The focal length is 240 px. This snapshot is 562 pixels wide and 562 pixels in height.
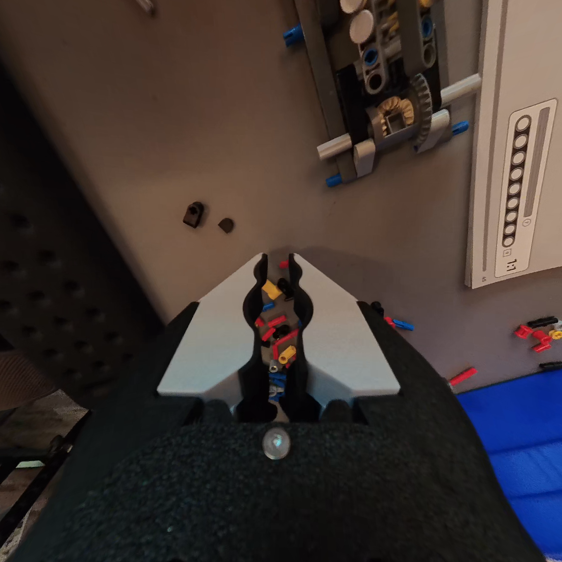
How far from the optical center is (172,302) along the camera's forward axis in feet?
0.60

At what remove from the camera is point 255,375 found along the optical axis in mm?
75

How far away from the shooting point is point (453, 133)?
118 mm

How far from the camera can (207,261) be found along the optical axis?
16.5 cm

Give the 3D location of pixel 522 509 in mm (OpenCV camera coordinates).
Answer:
(146, 138, 142)

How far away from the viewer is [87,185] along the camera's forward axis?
5.65 inches

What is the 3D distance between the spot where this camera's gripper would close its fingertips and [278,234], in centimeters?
1.5

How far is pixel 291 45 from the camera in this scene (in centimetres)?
11.1

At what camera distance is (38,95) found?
0.12m

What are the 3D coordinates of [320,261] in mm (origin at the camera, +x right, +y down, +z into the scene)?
(27, -13, 162)

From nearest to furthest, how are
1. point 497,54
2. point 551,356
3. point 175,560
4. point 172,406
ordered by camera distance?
point 175,560
point 172,406
point 497,54
point 551,356

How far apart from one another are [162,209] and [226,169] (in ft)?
0.16

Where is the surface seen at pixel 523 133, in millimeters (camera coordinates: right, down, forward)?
(125, -76, 122)

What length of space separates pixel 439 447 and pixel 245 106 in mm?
155

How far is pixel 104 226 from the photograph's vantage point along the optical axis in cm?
15.5

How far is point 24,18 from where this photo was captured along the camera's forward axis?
10.9cm

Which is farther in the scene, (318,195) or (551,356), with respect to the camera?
(551,356)

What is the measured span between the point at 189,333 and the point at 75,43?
0.497 feet

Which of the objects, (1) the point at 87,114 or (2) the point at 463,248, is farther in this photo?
(2) the point at 463,248

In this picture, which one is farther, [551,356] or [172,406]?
[551,356]

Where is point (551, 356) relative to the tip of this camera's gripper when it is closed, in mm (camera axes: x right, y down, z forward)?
(224, 78, 42)

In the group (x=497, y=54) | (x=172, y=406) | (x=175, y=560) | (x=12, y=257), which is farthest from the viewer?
(x=12, y=257)

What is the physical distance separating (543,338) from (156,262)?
11.42 inches

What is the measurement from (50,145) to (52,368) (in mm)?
157

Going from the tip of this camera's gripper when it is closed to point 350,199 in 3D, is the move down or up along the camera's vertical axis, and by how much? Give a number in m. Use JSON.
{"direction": "up", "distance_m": 0.034}

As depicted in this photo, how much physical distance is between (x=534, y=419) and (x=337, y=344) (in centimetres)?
21.5

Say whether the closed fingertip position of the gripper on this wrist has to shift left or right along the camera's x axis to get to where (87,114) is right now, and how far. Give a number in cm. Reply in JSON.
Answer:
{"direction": "left", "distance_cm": 10.2}
